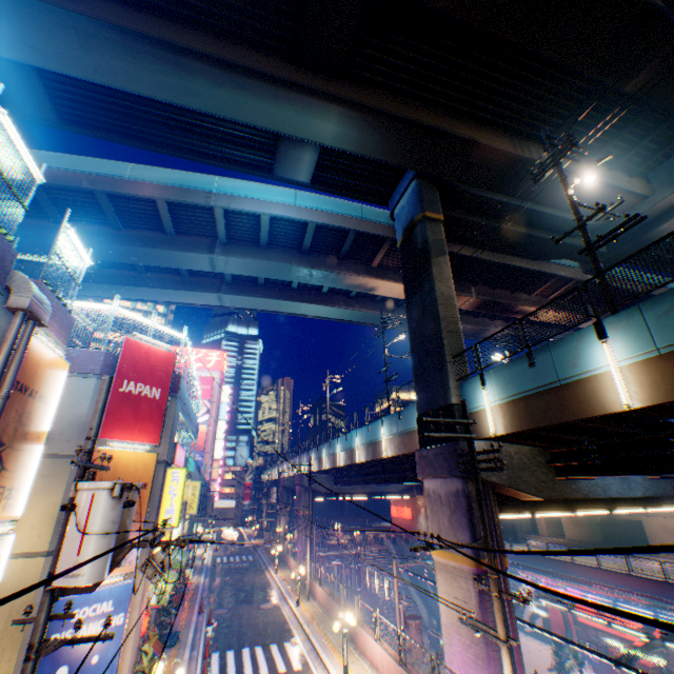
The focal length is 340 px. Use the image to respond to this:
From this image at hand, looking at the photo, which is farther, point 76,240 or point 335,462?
point 335,462

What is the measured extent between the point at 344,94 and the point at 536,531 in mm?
71963

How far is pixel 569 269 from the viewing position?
101ft

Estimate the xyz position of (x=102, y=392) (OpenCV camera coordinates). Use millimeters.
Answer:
(-5321, 1255, 7652)

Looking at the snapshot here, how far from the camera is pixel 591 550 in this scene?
2459mm

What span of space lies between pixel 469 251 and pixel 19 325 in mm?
27696

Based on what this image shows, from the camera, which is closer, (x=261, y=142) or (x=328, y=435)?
(x=261, y=142)

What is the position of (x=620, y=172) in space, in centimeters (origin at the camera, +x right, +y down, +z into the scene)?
(1823, -1058, 2164)

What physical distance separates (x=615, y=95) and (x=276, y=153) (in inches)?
717

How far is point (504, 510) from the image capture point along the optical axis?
47.4 ft

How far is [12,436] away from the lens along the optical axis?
820cm

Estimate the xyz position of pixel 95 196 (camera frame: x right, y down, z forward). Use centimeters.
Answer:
(-1552, -903, 2164)

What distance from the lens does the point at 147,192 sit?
21469mm

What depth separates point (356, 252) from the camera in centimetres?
2702

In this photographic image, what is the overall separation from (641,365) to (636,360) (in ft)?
0.57

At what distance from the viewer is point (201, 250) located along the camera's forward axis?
24516mm

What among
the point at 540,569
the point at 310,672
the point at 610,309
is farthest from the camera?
the point at 540,569

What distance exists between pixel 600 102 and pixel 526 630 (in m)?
44.8

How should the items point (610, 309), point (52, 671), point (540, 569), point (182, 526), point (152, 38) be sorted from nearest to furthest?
point (610, 309)
point (52, 671)
point (152, 38)
point (182, 526)
point (540, 569)

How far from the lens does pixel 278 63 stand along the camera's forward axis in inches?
608

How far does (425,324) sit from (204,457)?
179 feet

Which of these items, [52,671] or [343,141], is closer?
[52,671]

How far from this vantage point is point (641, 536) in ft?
145
